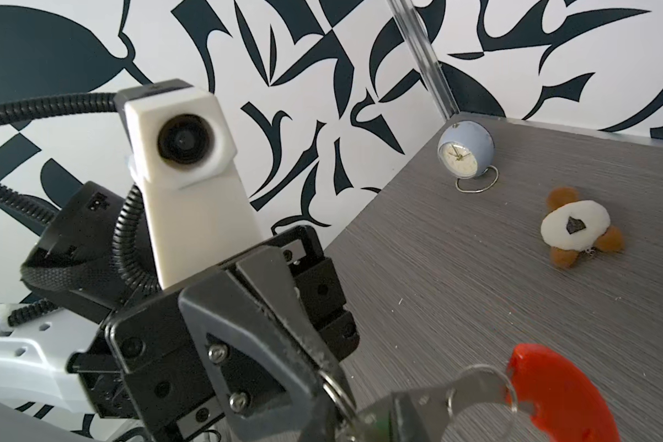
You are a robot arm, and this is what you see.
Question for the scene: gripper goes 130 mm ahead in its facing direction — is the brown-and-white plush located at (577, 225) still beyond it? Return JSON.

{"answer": true}

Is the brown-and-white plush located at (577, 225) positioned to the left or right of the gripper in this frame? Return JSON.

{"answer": "right"}

